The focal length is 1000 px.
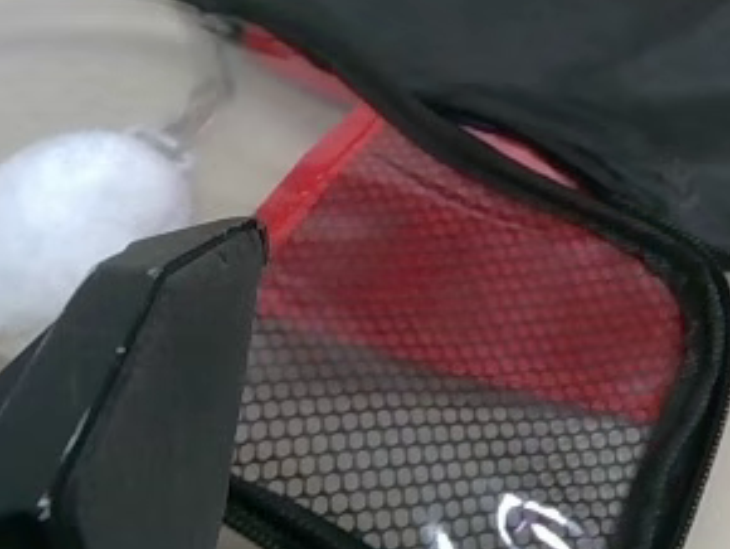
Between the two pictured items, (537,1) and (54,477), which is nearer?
(54,477)

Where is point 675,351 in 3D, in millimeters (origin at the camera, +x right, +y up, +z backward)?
(66, -16, -206)

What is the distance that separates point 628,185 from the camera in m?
0.254

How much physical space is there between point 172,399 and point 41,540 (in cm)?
1.7

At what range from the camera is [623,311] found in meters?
0.214

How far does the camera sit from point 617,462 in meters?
0.192

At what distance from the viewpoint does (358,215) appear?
0.751 feet

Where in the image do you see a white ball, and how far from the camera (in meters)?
(46,227), 0.209 meters

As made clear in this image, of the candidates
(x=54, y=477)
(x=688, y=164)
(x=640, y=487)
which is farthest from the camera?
(x=688, y=164)

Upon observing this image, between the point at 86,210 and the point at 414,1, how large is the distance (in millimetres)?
143

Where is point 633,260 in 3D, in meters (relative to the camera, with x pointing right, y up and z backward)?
(0.060, 0.003, -0.220)

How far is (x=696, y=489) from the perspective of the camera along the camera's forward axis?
0.189 metres

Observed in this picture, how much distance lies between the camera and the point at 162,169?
0.228 metres

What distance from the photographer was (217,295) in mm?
91

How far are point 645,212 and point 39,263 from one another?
0.134m

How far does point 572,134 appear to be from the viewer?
0.889 ft

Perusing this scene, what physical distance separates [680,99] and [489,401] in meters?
0.125
